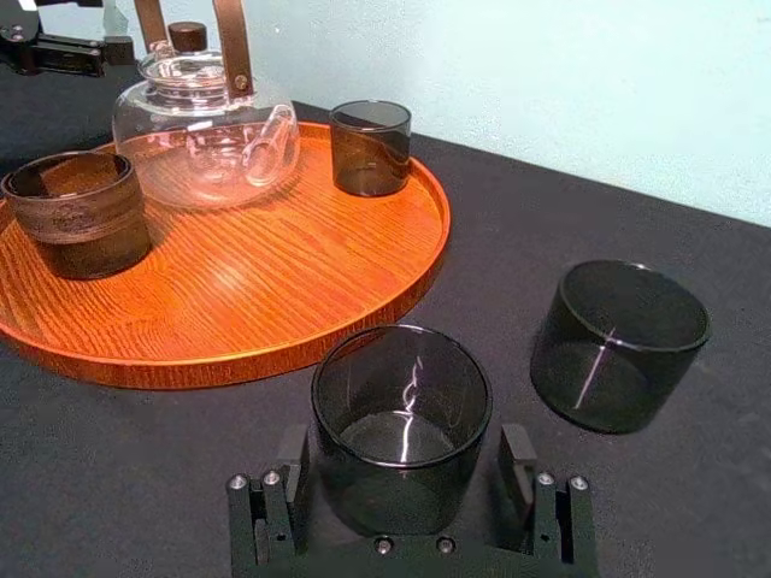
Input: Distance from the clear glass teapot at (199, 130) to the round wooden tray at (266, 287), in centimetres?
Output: 12.6
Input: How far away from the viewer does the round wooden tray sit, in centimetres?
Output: 29.9
